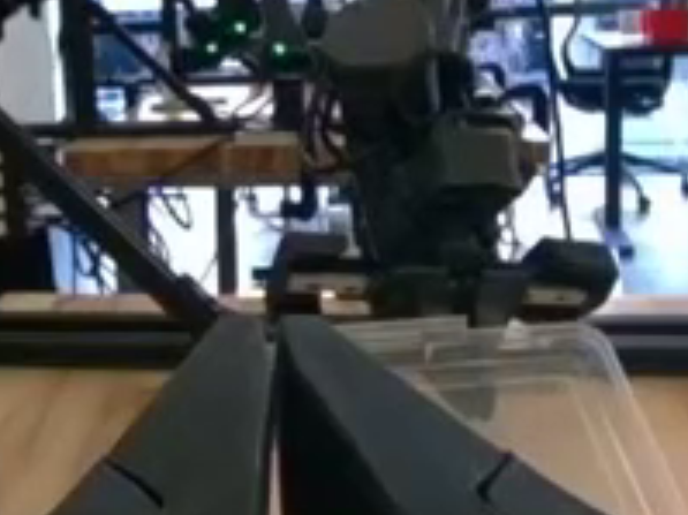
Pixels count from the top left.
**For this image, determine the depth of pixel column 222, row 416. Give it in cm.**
Depth: 8.2 centimetres.

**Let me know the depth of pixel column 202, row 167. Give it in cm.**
It's 178.0 centimetres away.

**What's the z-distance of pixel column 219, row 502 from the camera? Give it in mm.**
The depth is 69 millimetres.

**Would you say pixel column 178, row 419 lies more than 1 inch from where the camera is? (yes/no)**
yes

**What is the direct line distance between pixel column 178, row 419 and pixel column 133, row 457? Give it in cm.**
Roughly 0.7 centimetres in a straight line.

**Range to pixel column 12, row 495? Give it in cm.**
I'd estimate 59.4 centimetres.

